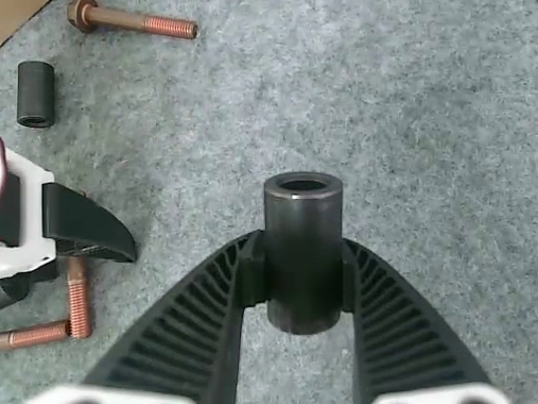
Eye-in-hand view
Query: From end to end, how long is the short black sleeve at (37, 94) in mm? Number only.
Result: 37
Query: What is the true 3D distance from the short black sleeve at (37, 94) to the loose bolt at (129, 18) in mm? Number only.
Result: 65
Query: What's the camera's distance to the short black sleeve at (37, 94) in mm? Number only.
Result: 265
